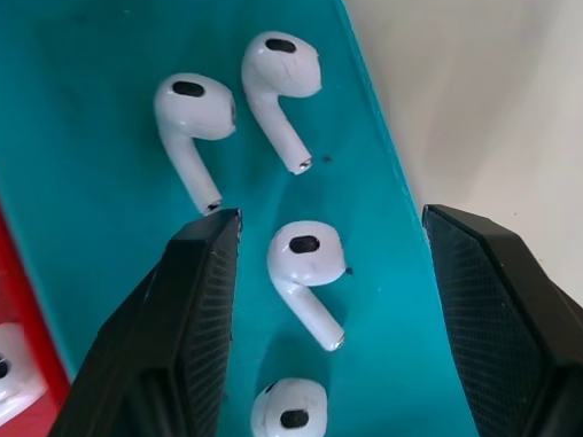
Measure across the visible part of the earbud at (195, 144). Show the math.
True size ~ 3.1 cm
Edge pixels: (195, 75), (195, 203)
Apparent size = 203 - 75 = 128 px
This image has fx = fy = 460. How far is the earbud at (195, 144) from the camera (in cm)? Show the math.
Distance from the camera = focal length * true size / apparent size = 460 * 3.1 / 128 = 11.1 cm
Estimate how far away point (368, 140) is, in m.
0.119
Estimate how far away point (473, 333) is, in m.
0.077
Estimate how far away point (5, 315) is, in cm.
11.0
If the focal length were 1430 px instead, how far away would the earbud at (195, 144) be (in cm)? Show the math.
Distance from the camera = focal length * true size / apparent size = 1430 * 3.1 / 128 = 34.6 cm
